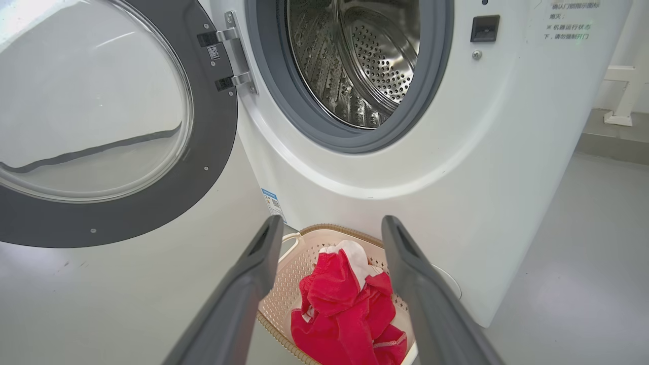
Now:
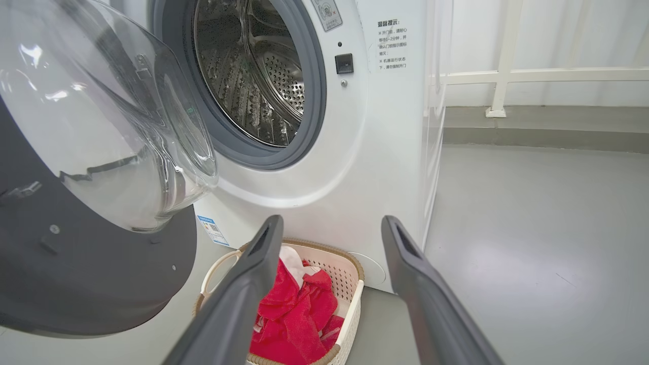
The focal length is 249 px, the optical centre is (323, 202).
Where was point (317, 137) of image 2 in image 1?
[419, 119]
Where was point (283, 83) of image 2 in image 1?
[369, 57]
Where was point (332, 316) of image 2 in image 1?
[389, 325]
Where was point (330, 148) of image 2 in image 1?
[432, 138]
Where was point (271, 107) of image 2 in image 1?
[350, 83]
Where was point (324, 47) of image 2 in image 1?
[459, 5]
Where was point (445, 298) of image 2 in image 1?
on the gripper
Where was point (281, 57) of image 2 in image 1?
[372, 26]
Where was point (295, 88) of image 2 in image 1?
[381, 64]
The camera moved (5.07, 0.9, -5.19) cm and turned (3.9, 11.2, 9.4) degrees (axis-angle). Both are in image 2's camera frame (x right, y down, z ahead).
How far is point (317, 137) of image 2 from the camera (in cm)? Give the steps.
Match in image 1: (419, 119)
Lens distortion: small
With the camera's turn undone = (419, 119) rotated by (-3.9, -11.2, -9.4) degrees = (353, 131)
Shift in x = 353 - 317 = 36 px
Pixels from centre = 353 - 323 = 30 px
Depth = (focal length × move right - pixels from centre × move ahead) / shift = (249 × 5.07 - 30 × (-5.19)) / 36 = (1262.43 - (-155.7)) / 36 = 1418.13 / 36 = 39.4 cm
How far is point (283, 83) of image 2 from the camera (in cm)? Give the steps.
Match in image 1: (369, 57)
Lens distortion: small
With the camera's turn undone = (369, 57) rotated by (-3.9, -11.2, -9.4) degrees = (297, 78)
Shift in x = 297 - 283 = 14 px
Pixels from centre = 297 - 323 = -26 px
Depth = (focal length × move right - pixels from centre × move ahead) / shift = (249 × 5.07 - (-26) × (-5.19)) / 14 = (1262.43 - 134.94) / 14 = 1127.49 / 14 = 80.5 cm
